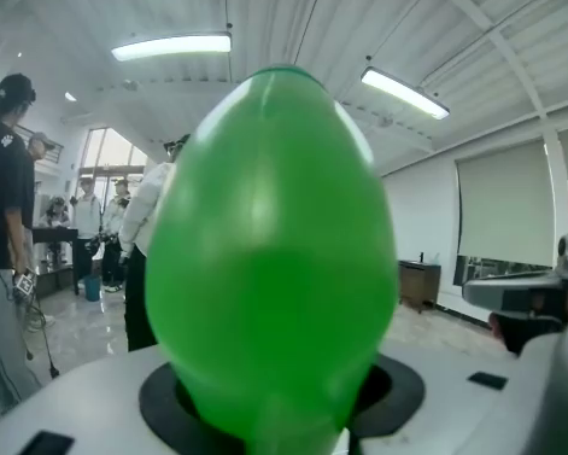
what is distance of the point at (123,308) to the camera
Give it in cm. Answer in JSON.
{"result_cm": 161.2}
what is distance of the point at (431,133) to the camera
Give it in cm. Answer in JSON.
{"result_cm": 245.7}
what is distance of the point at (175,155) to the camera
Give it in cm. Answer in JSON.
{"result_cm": 88.6}
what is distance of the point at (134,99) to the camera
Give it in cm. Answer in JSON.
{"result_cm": 191.4}
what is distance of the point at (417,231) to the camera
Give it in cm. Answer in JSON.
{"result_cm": 328.8}
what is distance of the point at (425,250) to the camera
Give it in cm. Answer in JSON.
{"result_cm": 307.9}
